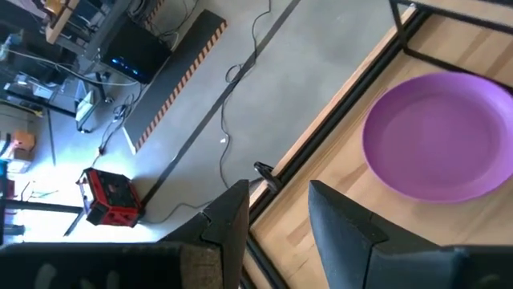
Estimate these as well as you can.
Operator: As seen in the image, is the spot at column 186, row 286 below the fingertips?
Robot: Yes.
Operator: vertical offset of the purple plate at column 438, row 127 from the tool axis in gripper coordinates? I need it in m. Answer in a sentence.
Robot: Shift 0.051 m down.
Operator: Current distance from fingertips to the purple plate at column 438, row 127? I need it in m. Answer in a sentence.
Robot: The fingertips are 0.391 m from the purple plate.
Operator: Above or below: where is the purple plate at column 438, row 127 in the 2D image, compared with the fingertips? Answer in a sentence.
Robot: The purple plate at column 438, row 127 appears above the fingertips in the 2D image.
